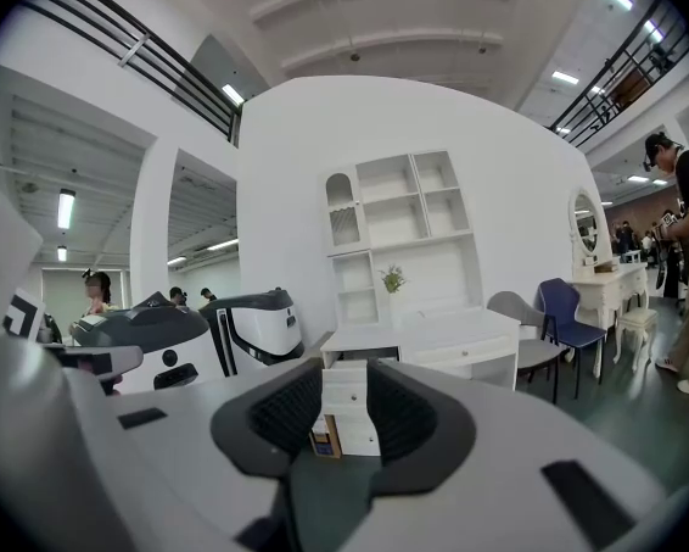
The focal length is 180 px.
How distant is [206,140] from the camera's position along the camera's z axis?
4.376ft

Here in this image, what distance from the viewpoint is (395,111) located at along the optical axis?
52.56 inches

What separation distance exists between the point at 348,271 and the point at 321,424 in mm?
1066

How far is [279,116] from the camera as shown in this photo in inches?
63.69

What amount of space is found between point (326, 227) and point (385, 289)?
578 mm

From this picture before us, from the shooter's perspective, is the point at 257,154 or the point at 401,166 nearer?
the point at 401,166

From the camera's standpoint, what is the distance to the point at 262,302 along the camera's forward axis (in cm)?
105.1

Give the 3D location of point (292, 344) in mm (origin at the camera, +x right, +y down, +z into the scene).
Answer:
(-349, 464, 1188)

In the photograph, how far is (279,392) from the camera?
0.227 ft

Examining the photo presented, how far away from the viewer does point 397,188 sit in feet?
4.52

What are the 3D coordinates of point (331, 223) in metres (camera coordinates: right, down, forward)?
(-0.087, -0.359, 1.231)

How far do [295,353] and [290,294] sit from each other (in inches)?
22.07

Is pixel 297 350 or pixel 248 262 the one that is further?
pixel 248 262

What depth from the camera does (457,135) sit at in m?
1.23

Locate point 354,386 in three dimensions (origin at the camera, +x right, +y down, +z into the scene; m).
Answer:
(0.040, 0.422, 0.644)

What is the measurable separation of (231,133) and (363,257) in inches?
92.92

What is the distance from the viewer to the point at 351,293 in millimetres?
1454

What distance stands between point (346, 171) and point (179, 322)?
1286 millimetres

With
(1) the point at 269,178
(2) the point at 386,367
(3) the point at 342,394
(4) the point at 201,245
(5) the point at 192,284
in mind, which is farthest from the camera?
(5) the point at 192,284

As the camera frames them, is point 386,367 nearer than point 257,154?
Yes

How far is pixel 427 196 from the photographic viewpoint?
116.5cm

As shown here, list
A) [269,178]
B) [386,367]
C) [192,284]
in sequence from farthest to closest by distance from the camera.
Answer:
[192,284]
[269,178]
[386,367]

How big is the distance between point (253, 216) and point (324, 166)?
0.85 m
